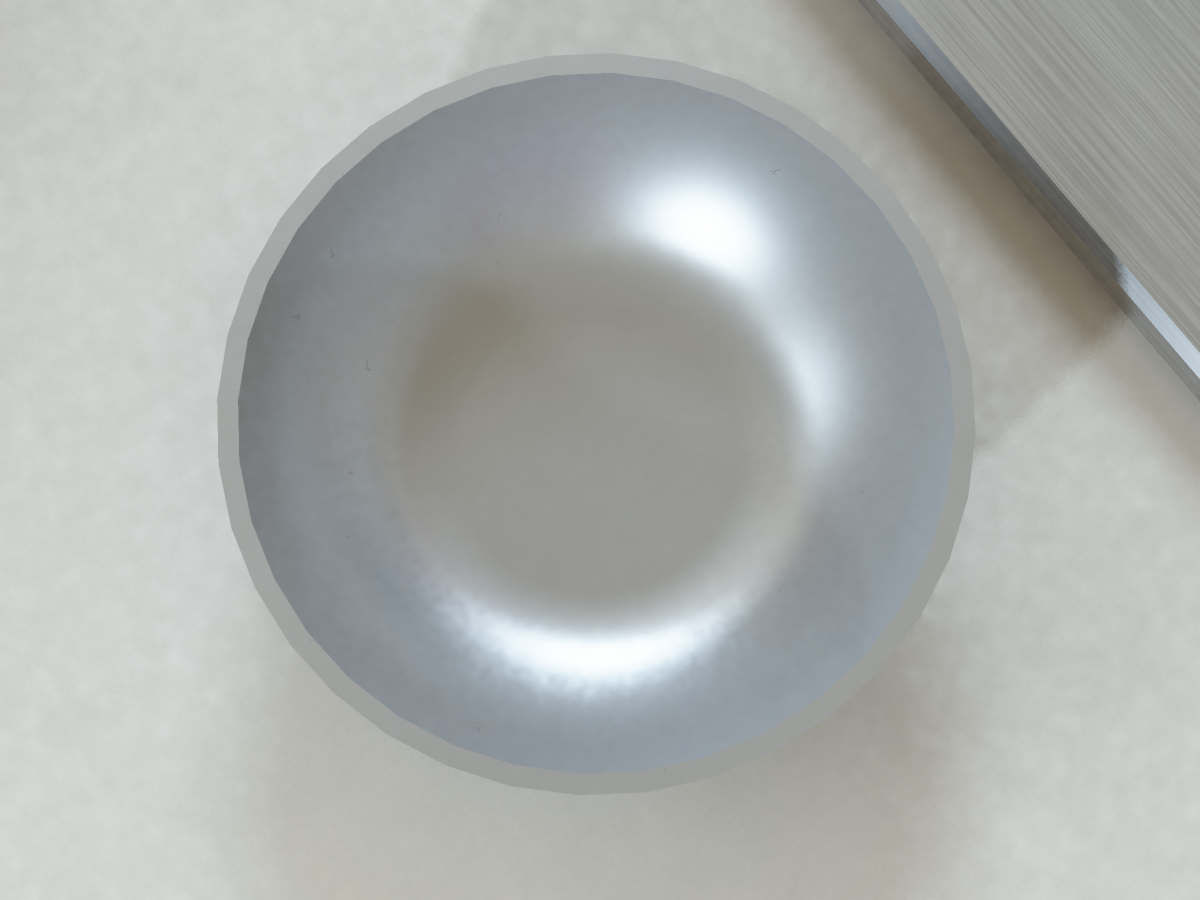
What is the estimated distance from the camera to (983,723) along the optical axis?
49.2cm

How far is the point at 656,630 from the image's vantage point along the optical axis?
0.491 meters

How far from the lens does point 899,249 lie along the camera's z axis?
47.6cm

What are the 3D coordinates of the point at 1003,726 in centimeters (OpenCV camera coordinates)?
(6.0, 4.1, 49.2)

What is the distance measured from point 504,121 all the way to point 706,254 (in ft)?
0.124

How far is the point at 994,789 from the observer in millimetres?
490

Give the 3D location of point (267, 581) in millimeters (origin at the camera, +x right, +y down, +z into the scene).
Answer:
(-47, 19, 465)

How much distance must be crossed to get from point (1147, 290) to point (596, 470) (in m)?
0.087

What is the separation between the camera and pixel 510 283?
1.643 ft

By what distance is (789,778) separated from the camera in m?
0.490

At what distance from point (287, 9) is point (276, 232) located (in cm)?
5.4

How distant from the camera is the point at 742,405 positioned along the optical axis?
0.498 meters

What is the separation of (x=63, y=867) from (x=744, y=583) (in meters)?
0.109

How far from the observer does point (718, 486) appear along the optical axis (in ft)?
1.624

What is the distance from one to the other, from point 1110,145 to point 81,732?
0.178m

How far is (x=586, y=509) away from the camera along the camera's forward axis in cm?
49.4

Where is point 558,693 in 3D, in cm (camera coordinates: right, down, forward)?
(-0.6, 3.6, 48.2)

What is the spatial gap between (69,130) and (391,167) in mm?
59
